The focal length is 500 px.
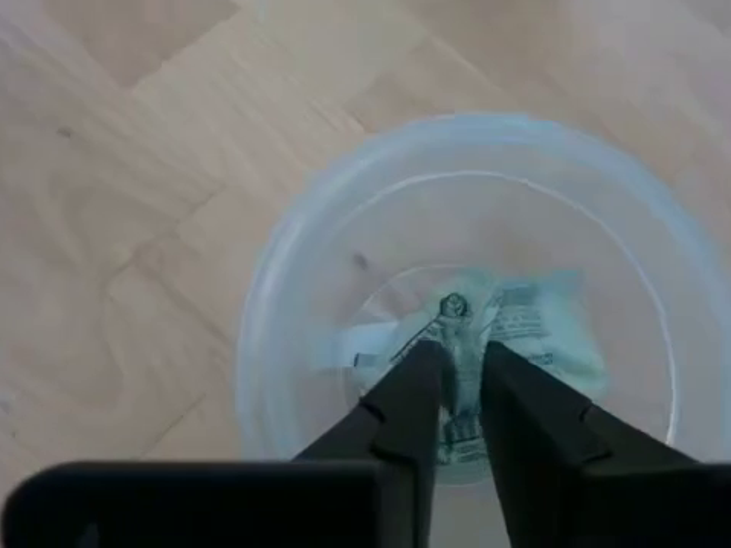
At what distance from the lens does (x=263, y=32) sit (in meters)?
0.183

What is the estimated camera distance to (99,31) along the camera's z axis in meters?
0.177

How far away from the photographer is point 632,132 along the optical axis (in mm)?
184

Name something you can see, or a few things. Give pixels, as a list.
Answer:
- clear plastic cup [299,289]

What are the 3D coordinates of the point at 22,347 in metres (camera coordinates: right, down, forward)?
(-0.098, 0.021, 0.149)

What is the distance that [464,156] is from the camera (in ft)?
0.560

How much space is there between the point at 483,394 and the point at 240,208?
10.4 centimetres

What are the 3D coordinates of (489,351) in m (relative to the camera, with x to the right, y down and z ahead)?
(0.025, 0.016, 0.097)

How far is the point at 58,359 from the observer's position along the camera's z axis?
0.489 ft

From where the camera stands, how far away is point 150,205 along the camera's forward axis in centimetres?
16.3

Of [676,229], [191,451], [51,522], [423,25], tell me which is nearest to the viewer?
[51,522]

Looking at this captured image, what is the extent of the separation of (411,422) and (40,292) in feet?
0.440

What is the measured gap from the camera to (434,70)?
0.184m

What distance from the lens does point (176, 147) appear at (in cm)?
16.9

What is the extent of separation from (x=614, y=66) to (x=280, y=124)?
136mm

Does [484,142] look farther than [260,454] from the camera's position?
Yes

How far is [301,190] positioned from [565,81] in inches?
4.45

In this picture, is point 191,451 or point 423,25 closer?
point 191,451
